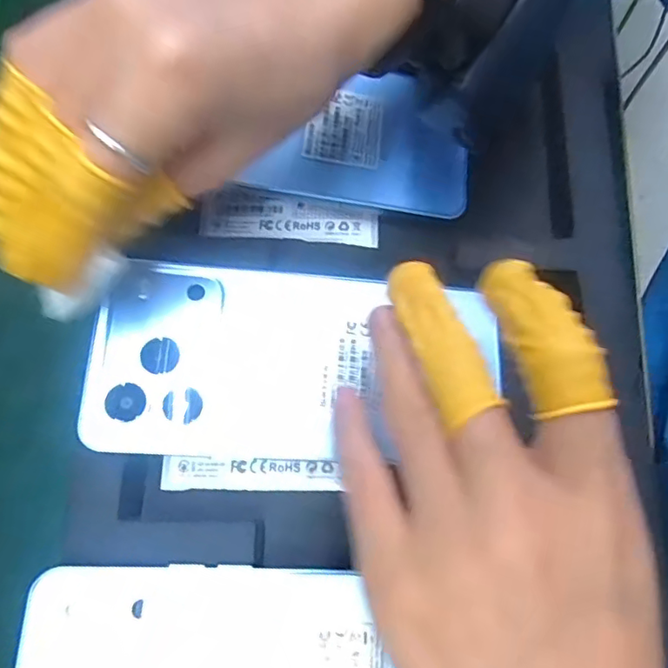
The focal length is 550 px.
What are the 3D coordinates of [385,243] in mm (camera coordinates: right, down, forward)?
(24, -42, 253)

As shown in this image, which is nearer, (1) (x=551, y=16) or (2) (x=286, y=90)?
(2) (x=286, y=90)

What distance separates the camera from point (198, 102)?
147mm

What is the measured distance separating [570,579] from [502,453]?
32 millimetres

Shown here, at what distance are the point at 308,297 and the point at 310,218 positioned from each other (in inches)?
2.04

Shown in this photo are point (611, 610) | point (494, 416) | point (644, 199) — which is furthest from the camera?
point (644, 199)

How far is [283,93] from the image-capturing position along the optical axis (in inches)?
6.63

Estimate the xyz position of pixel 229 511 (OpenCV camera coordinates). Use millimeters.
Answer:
(-39, 67, 205)

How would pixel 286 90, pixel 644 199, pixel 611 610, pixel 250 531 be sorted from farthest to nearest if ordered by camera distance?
pixel 644 199
pixel 250 531
pixel 286 90
pixel 611 610

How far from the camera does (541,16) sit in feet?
0.638

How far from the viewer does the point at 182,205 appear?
0.600ft

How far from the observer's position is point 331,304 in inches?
8.89

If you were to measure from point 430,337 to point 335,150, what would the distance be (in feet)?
0.399

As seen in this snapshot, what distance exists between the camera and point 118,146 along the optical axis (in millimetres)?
144

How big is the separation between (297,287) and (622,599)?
15.2 cm

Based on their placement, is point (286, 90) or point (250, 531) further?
point (250, 531)

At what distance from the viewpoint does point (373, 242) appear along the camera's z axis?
0.837 ft

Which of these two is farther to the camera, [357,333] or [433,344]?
[357,333]

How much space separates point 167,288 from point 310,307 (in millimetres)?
58

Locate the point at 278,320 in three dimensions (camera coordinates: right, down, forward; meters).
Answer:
(-0.022, -0.005, 0.221)

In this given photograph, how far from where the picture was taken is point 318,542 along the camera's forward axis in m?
0.196

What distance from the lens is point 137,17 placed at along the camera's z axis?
14.2cm
